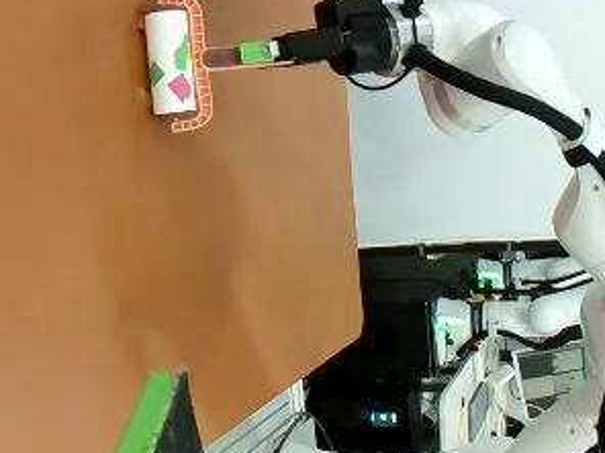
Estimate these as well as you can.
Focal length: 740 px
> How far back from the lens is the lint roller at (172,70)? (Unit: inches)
~27 in
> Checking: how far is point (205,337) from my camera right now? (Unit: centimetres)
~79 cm
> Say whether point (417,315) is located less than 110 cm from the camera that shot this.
no
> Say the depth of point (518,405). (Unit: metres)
~3.06 m
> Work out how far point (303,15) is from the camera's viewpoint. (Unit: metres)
~1.07 m
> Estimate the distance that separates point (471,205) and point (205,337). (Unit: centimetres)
~128 cm
